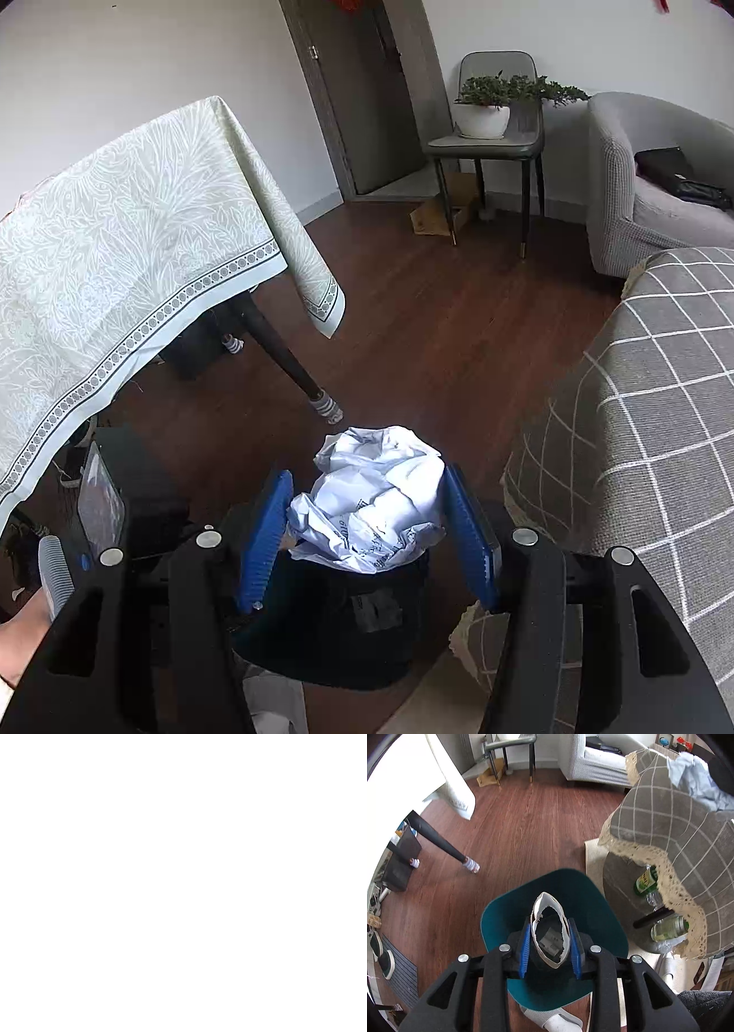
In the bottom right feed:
Prompt: I'm wondering how far the spot at (572, 784) is from the wooden floor at (527, 826). I need it in cm.
Response: 61.2

Prompt: Who's farther from the camera here, the black table leg at (436, 837) or the wooden floor at (527, 826)?
Response: wooden floor

Prompt: What's the camera depth reading for the teal trash bin at (596, 908) (cm)?
Response: 27.6

Prompt: If I'm looking through this camera, how far away is the squashed cardboard tube at (549, 931) (cm)?
Response: 46.0

Prompt: What distance separates the spot at (572, 784) from the camera (cm)?
Response: 90.9

Prompt: distance camera the spot at (514, 974)
I need it in cm.
Response: 6.4

Prompt: Distance from the black table leg at (436, 837) to the spot at (471, 830) (cm)?
Response: 43.7

Prompt: What depth does the camera see the spot at (492, 971) at (cm)?
Response: 5.7

